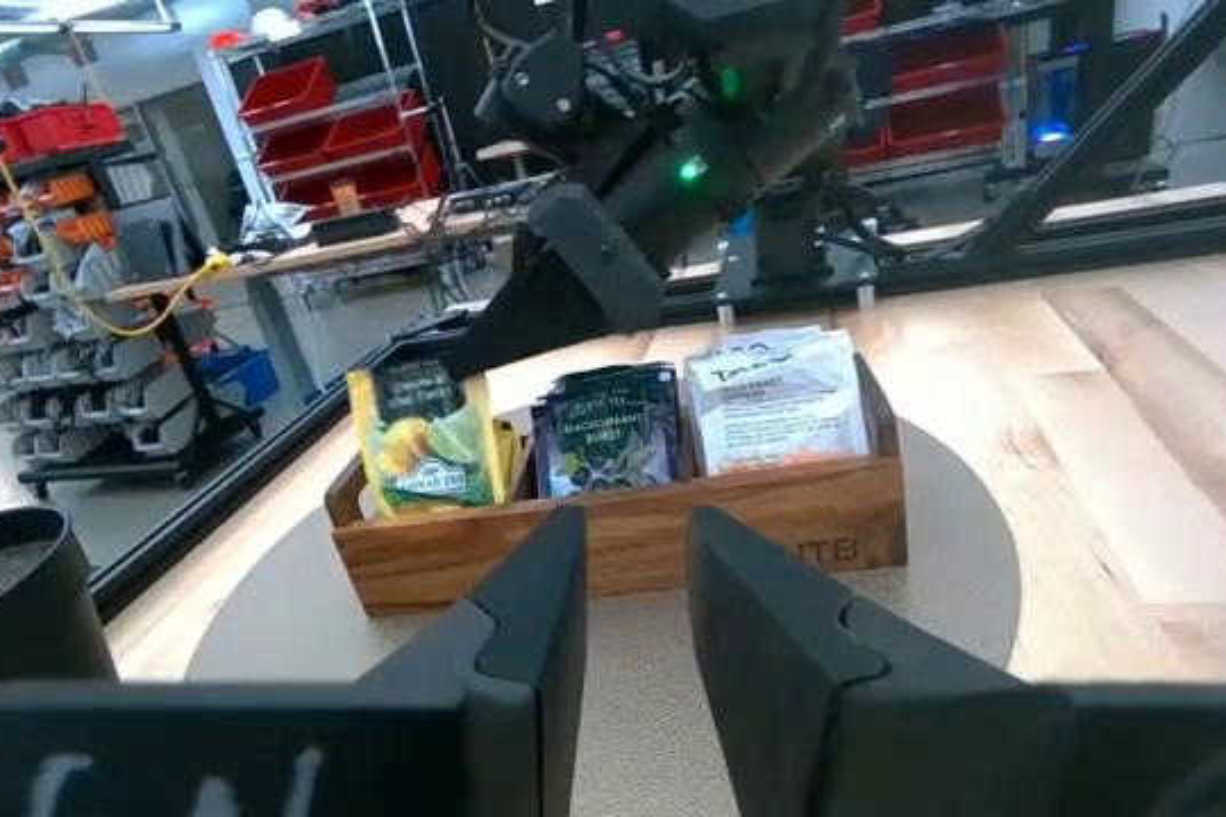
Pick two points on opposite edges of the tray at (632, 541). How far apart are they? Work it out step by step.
Physical size ≈ 23.7 cm
Opposite edges: (347, 570), (897, 458)
Size in pixels = sqrt((897 - 347)^2 + (570 - 458)^2) = 561 px
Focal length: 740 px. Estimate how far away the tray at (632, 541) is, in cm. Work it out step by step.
Distance from the camera = focal length * physical size / size in pixels = 740 * 23.7 / 561 = 31.3 cm
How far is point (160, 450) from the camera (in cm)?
272.8
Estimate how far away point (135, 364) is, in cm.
261.4
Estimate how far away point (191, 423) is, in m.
2.810
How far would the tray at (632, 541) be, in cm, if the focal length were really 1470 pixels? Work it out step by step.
Distance from the camera = focal length * physical size / size in pixels = 1470 * 23.7 / 561 = 62.1 cm
